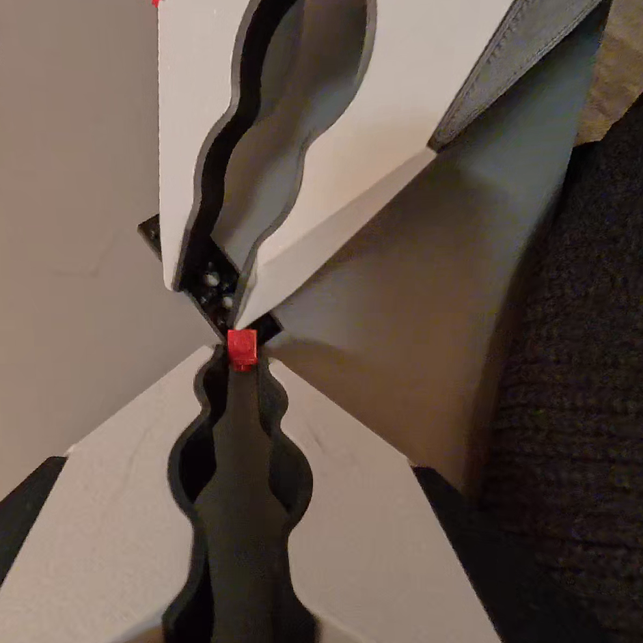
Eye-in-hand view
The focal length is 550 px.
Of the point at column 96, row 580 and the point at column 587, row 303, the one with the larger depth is the point at column 587, row 303.
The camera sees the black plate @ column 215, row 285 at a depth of sixteen centimetres.
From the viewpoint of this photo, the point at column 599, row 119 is one hundred forty-one centimetres away.
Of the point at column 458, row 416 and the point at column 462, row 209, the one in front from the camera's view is the point at column 458, row 416.
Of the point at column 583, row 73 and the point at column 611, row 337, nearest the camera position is the point at column 611, row 337.
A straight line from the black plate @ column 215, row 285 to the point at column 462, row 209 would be ten centimetres long.
